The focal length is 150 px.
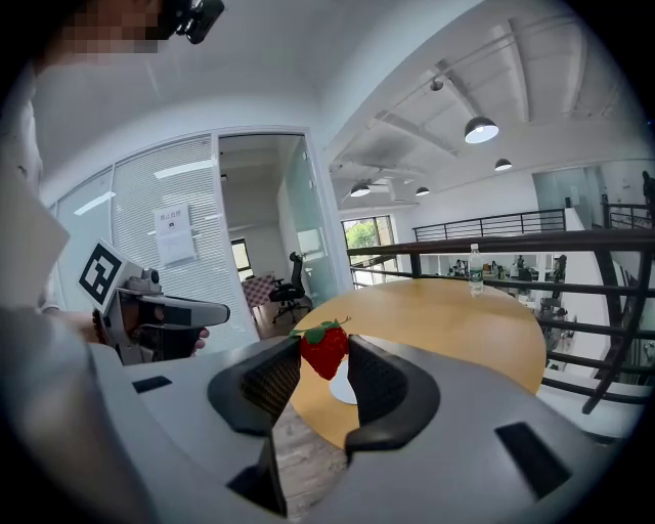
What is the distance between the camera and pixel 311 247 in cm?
200.9

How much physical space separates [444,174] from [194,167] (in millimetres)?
7460

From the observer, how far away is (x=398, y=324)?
0.540 meters

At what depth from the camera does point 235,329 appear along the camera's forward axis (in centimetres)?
118.0

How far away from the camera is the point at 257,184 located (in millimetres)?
3710

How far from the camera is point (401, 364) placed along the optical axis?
0.059m

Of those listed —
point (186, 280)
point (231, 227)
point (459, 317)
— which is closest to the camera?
point (459, 317)

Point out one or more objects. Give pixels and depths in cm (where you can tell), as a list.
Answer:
- plate (341, 387)
- red strawberry (323, 348): 9.5 cm

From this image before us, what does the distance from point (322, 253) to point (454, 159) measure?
21.830 feet

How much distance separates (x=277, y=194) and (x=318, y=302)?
10.229 feet

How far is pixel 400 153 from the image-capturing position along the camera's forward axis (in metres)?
4.288

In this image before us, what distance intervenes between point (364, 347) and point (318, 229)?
165.1cm

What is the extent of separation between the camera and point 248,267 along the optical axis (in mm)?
4069

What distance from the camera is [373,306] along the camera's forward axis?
2.498ft

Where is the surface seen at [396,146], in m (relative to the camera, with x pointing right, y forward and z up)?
(2.150, 3.910, 3.430)

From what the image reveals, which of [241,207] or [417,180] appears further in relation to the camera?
[417,180]

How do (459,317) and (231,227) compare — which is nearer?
(459,317)

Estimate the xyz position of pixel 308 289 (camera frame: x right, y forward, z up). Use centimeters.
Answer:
(-32.0, 260.8, -54.5)
